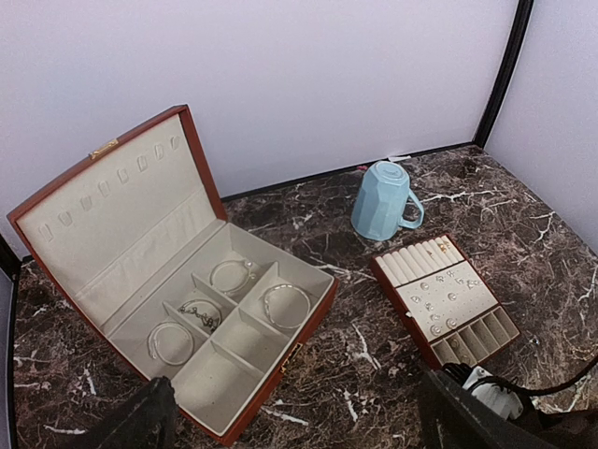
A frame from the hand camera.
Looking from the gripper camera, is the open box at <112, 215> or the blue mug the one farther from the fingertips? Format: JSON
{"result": "blue mug"}
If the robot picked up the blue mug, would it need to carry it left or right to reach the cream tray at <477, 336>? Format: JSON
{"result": "right"}
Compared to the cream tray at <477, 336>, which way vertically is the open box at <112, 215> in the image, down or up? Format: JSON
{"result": "up"}
